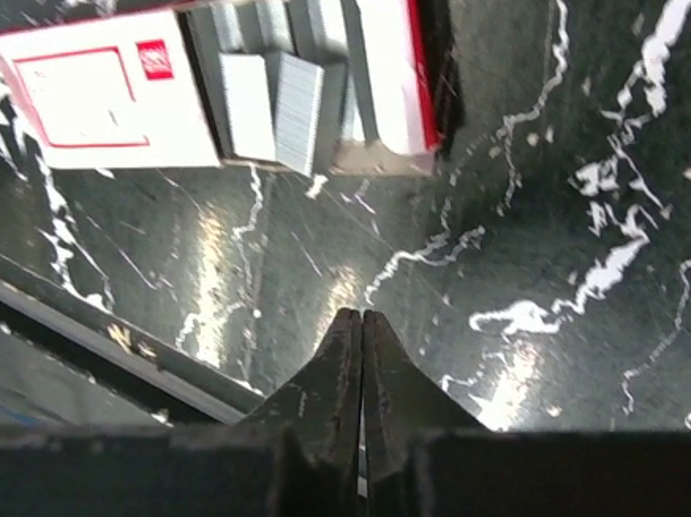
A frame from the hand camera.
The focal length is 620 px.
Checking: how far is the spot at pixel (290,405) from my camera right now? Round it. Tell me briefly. Approximately 0.09m.
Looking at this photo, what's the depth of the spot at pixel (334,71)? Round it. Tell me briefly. Depth: 0.14m.
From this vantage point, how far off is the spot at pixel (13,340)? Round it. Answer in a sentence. I'd estimate 0.28m.
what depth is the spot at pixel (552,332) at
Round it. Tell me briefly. Approximately 0.15m.
